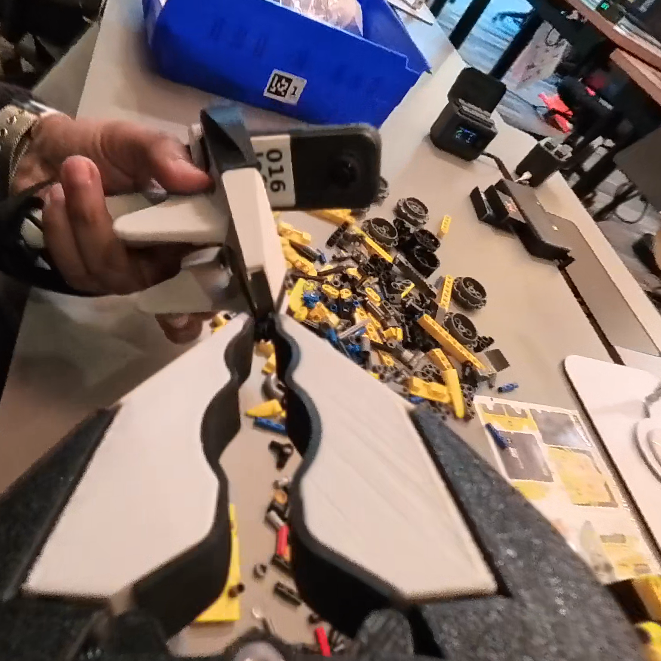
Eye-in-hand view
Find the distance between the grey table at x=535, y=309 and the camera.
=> about 570 mm
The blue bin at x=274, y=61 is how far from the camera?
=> about 514 mm
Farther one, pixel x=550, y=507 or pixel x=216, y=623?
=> pixel x=550, y=507
